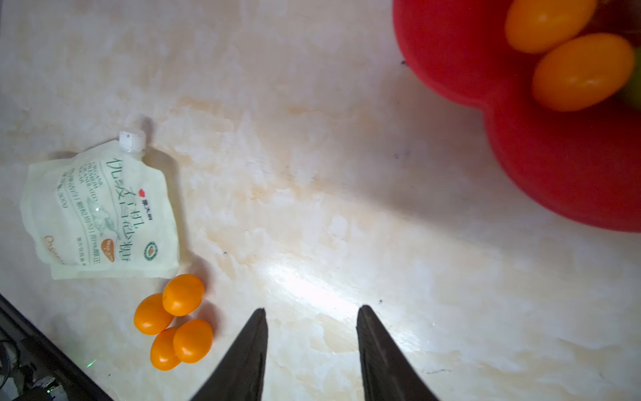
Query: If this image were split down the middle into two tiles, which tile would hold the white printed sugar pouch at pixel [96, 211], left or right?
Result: left
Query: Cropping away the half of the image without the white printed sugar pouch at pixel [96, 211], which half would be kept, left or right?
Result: left
